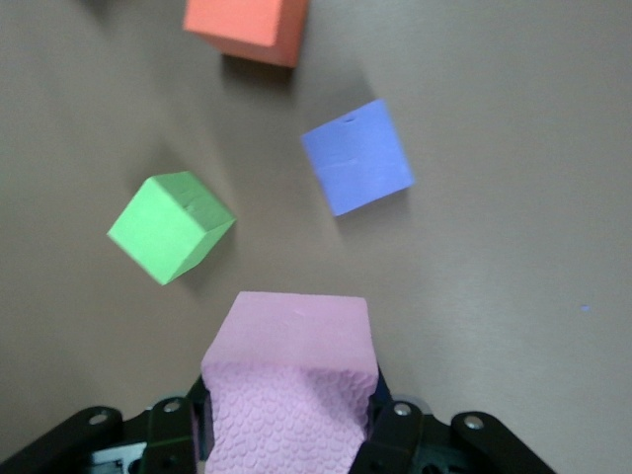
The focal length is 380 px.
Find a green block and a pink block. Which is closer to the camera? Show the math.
Green block: pixel (170, 225), depth ≈ 28.4 cm
Pink block: pixel (292, 341), depth ≈ 15.3 cm
Compare the depths: 15.3 < 28.4
Answer: pink block
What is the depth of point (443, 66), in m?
0.29
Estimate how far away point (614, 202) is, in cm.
29.1
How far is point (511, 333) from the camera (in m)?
0.33
